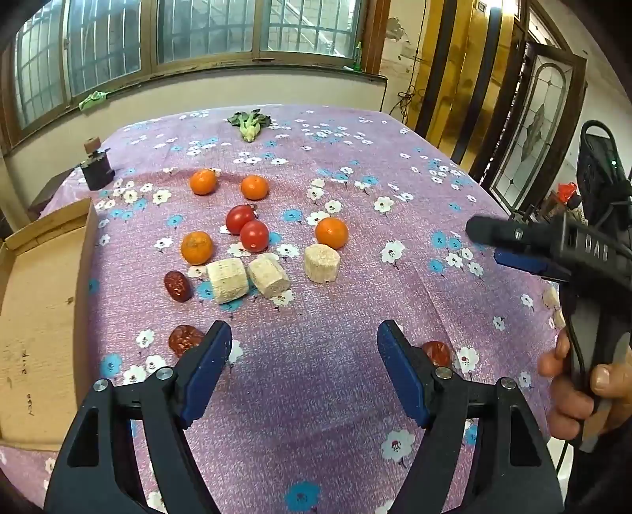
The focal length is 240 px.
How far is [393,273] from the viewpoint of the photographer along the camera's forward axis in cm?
22.8

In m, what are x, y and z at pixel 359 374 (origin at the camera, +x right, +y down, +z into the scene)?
(0.042, 0.087, 0.167)

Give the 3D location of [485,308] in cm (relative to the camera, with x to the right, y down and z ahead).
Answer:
(20.5, 5.5, 21.5)

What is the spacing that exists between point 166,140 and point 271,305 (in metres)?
0.485

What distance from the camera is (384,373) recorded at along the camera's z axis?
0.168m

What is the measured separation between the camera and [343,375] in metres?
0.166

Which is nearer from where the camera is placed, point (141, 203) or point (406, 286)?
point (406, 286)

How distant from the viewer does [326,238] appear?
0.792 feet

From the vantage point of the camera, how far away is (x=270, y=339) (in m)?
0.182

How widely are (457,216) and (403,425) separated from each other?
0.315 meters

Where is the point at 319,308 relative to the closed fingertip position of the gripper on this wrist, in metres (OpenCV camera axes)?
(0.013, 0.007, 0.075)

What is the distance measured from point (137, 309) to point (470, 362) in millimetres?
293

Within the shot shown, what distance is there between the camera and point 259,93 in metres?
1.101

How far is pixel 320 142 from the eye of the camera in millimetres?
450

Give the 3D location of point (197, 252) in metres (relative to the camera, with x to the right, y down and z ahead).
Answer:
(-0.098, -0.006, 0.210)

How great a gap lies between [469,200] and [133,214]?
552 millimetres

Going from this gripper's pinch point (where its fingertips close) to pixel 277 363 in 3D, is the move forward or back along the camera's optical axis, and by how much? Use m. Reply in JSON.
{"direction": "forward", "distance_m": 0.038}

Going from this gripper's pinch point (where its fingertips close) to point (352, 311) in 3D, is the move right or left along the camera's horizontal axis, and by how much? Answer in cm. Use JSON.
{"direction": "right", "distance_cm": 4.2}

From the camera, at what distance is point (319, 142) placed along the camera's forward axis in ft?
1.476

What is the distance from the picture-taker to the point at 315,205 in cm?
28.8

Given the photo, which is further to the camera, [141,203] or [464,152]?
[464,152]

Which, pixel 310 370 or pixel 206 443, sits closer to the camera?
pixel 206 443

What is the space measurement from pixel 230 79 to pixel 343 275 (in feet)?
4.323

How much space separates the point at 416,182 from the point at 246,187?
0.952ft

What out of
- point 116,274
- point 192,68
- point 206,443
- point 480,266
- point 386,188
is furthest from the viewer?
point 192,68

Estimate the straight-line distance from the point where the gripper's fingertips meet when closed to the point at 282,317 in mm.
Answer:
69

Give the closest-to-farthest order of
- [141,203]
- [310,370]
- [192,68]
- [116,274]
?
[310,370] → [116,274] → [141,203] → [192,68]
